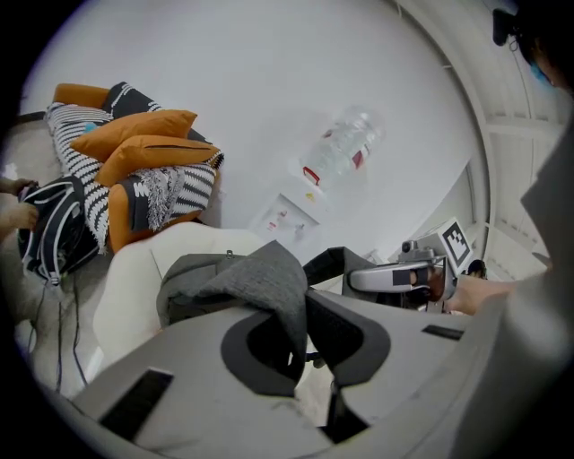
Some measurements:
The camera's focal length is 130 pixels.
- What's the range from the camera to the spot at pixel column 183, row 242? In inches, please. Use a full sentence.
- The scene depth at the spot at pixel column 183, row 242 is 15.8 in.
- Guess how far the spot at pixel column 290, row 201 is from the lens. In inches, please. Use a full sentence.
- In this image, the depth of the spot at pixel column 290, row 201 is roughly 23.1 in.
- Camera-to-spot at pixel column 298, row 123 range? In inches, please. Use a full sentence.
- Relative to the camera, the spot at pixel column 298, row 123 sits at a depth of 27.1 in.
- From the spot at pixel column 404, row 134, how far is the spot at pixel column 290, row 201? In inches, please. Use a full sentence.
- distance from the spot at pixel column 404, row 134 to the spot at pixel column 290, row 201 is roughly 39.3 in
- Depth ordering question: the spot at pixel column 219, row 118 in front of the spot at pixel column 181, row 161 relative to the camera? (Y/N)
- N
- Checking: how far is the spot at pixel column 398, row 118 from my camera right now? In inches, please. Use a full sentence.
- Along the camera's viewing axis, the spot at pixel column 398, row 118 is 25.8 in out.
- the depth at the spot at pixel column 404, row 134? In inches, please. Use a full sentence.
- Measured from the camera, the spot at pixel column 404, row 134 is 27.8 in away.
